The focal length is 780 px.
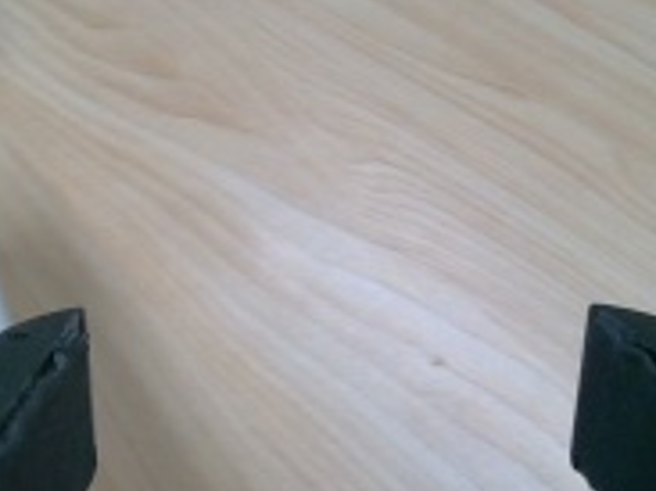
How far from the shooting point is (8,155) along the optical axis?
319 millimetres

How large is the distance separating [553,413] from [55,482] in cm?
19.2

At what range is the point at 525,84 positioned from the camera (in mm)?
340

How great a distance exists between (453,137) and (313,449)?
0.480 feet

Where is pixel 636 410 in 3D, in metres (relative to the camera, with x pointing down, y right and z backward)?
(0.018, 0.034, -0.088)

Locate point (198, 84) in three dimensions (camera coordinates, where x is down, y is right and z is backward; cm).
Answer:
(-7.1, -5.7, -34.5)

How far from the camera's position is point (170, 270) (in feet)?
0.911

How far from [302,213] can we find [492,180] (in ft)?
0.241

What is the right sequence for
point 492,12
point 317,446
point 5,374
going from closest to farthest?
point 5,374
point 317,446
point 492,12

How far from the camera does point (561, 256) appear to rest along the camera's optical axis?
0.281 metres

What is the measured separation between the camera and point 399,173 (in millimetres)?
308

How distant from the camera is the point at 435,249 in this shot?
0.283 metres

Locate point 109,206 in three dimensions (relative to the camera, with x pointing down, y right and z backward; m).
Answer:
(-0.015, -0.085, -0.299)

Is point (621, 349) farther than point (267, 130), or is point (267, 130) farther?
point (267, 130)

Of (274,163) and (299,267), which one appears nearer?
(299,267)

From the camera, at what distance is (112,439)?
0.235 meters

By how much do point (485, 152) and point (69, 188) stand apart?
0.165m

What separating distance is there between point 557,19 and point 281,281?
0.191 meters

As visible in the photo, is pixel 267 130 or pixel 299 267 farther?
pixel 267 130

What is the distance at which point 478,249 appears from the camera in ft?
0.928

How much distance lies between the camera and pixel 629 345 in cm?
9.0

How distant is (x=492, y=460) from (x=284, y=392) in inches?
2.61

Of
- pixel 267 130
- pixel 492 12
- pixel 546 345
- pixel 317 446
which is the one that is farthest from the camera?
pixel 492 12
